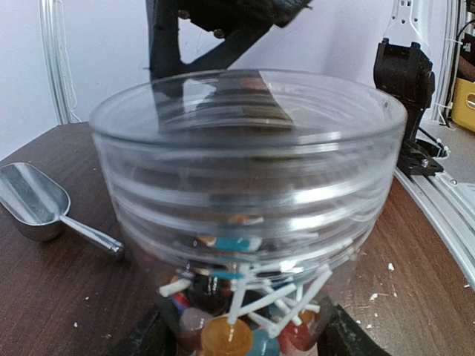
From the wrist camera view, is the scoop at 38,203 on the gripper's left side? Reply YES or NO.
YES
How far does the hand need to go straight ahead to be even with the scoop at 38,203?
Approximately 9.3cm.
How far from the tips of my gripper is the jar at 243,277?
Around 6.1cm, I'd say.
